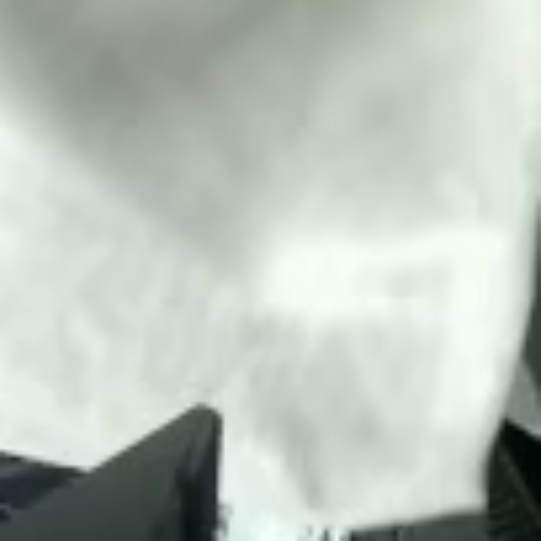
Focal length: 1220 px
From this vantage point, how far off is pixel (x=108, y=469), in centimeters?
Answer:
about 14.2 centimeters
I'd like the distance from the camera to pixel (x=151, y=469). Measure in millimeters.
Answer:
about 141 millimeters
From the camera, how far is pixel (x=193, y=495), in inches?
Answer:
about 5.9 inches
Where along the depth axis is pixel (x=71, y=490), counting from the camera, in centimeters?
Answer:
about 13.4 centimeters
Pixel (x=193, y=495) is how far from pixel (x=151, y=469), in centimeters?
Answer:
about 1.0 centimeters
